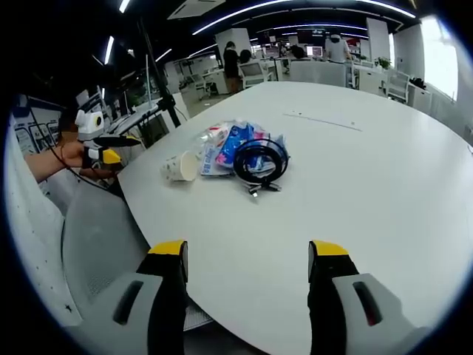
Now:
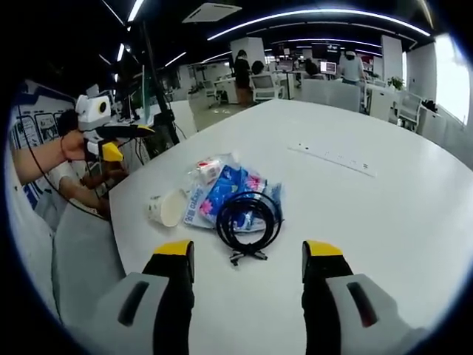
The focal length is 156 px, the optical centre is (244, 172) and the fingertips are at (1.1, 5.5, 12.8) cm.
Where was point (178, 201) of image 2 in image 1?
[193, 161]
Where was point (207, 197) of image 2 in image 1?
[220, 152]
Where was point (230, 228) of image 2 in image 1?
[245, 169]
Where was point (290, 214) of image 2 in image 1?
[295, 157]
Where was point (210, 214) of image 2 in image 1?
[225, 163]
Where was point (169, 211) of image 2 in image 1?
[187, 166]
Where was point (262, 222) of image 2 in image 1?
[271, 163]
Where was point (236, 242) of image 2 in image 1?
[253, 177]
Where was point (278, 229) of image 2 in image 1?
[286, 165]
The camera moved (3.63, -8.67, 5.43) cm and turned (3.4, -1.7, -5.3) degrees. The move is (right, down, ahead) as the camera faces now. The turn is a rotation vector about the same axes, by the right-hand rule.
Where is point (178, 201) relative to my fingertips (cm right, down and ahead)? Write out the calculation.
In image 1: (193, 161)
Lens distortion: too large to triangulate
Depth ≈ 32.4 cm
Right of the camera ≈ -14.8 cm
Down from the camera ≈ 6.5 cm
From the fingertips = (right, down, depth) - fingertips = (-14.8, 6.5, 32.4) - (1.1, 5.5, 12.8) = (-15.9, 1.0, 19.6) cm
Would closing now pinch that exact spot? no
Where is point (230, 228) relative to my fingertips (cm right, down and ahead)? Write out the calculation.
In image 1: (245, 169)
Lens distortion: too large to triangulate
Depth ≈ 26.1 cm
Right of the camera ≈ -2.5 cm
Down from the camera ≈ 9.9 cm
From the fingertips = (right, down, depth) - fingertips = (-2.5, 9.9, 26.1) - (1.1, 5.5, 12.8) = (-3.6, 4.4, 13.3) cm
Would closing now pinch that exact spot? no
